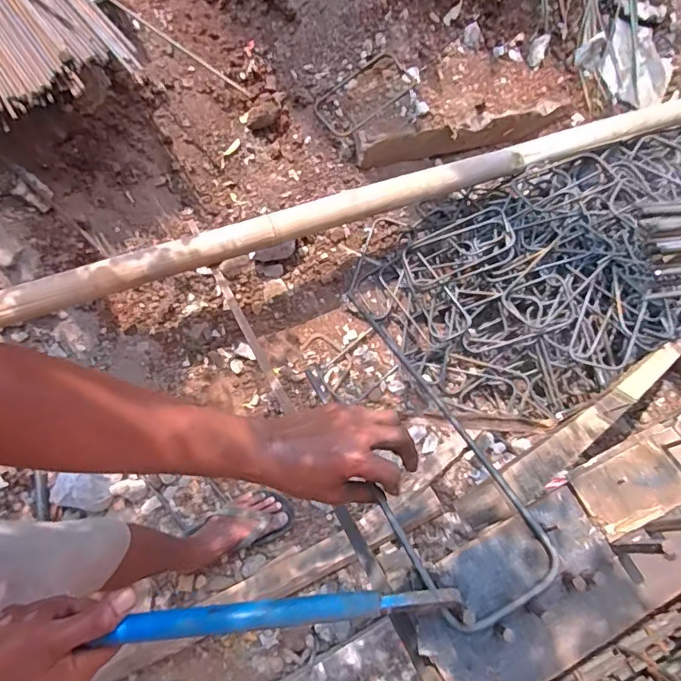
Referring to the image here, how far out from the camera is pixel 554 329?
1247mm

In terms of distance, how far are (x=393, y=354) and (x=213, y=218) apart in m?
0.564

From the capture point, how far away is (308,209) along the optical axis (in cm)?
110.9

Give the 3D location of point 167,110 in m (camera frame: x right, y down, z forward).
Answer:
(-0.413, -0.550, 1.239)

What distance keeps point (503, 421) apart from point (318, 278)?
0.712 metres

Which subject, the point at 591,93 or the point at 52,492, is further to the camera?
the point at 591,93

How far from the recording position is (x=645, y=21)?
1.524 metres

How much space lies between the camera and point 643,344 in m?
1.268

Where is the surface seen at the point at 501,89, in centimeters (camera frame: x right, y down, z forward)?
(44.0, -68.5, 141.7)

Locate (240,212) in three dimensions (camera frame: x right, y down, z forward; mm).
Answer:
(-249, -318, 1287)

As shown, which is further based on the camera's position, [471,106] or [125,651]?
[471,106]

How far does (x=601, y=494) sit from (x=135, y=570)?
0.788 metres

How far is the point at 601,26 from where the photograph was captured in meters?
1.505

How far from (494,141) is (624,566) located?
4.184 feet

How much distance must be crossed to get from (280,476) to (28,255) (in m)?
0.914

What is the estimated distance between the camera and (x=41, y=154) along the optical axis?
1.076 metres

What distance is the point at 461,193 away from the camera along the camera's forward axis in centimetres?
139.4

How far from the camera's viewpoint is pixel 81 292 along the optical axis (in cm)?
102.3

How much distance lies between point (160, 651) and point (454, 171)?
1269 millimetres

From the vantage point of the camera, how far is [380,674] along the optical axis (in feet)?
3.532

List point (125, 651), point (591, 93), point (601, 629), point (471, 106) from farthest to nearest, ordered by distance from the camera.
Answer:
point (591, 93)
point (471, 106)
point (125, 651)
point (601, 629)

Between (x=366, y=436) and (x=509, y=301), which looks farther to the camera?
(x=509, y=301)

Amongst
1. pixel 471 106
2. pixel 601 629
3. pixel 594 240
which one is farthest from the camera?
pixel 471 106
